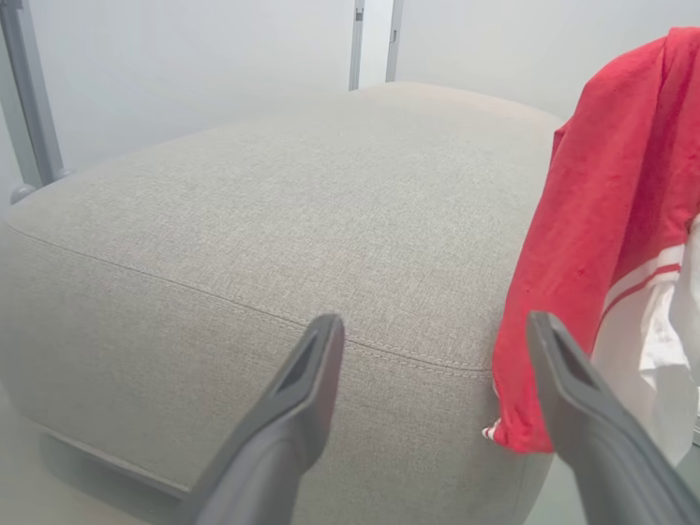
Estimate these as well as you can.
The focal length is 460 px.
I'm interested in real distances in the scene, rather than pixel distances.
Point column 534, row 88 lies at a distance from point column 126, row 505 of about 47.9 inches.
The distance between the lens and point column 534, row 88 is 46.3 inches.
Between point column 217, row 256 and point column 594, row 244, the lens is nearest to point column 594, row 244.
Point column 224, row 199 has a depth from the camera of 17.7 inches.
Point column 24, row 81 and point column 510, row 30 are 40.5 inches apart.
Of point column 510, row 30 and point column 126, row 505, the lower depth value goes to point column 126, row 505.
